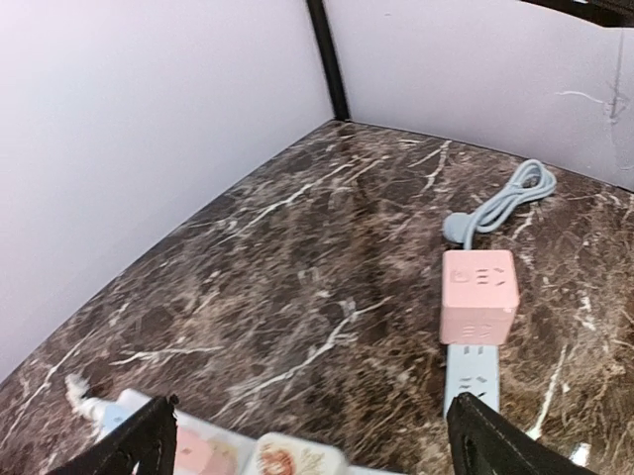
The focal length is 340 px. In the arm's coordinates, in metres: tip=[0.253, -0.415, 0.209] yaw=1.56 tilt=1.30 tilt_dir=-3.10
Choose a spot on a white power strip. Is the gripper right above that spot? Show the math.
White power strip: at (213, 450)
Where the gripper would land: below the image
Gap right in the image ≈ -0.105 m
Gap up in the image ≈ 0.024 m
Image right, in the arm's axes = (cos(yaw), sin(yaw)) = (cos(1.56), sin(1.56)) = (0.011, 1.000)
Image up, in the arm's axes = (-sin(yaw), cos(yaw)) = (-1.000, 0.011)
Move = gap right × image right + gap up × image up = -0.105 × (0.011, 1.000) + 0.024 × (-1.000, 0.011) = (-0.025, -0.105) m
New position = tip + move = (0.253, -0.415) + (-0.025, -0.105) = (0.228, -0.520) m
Length of the move = √((-0.025)² + (-0.105)²) = 0.108 m
Lined up (within 0.02 m)? 0.108 ≥ 0.02, so no
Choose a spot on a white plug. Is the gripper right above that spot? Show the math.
White plug: at (298, 458)
Where the gripper would land: below the image
Gap right in the image ≈ -0.036 m
Gap up in the image ≈ 0.014 m
Image right, in the arm's axes = (cos(yaw), sin(yaw)) = (cos(1.56), sin(1.56)) = (0.011, 1.000)
Image up, in the arm's axes = (-sin(yaw), cos(yaw)) = (-1.000, 0.011)
Move = gap right × image right + gap up × image up = -0.036 × (0.011, 1.000) + 0.014 × (-1.000, 0.011) = (-0.014, -0.036) m
New position = tip + move = (0.253, -0.415) + (-0.014, -0.036) = (0.239, -0.451) m
Length of the move = √((-0.014)² + (-0.036)²) = 0.039 m
Lined up (within 0.02 m)? 0.039 ≥ 0.02, so no
